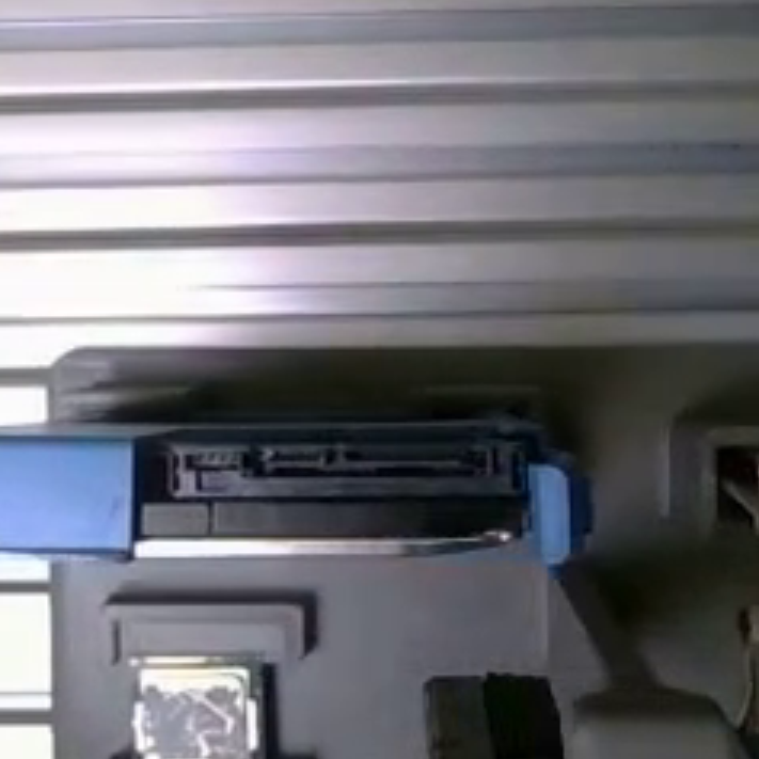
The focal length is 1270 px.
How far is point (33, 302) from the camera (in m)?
0.372
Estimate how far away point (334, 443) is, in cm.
21.8
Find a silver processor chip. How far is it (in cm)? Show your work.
Location: (193, 706)
Endpoints: (132, 723), (261, 723)
Apparent span = 261 - 132 = 129 px
Actual span ≈ 3.6 cm
Depth = focal length * actual span / apparent span = 1270 * 3.6 / 129 = 35.4 cm
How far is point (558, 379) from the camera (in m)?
0.362
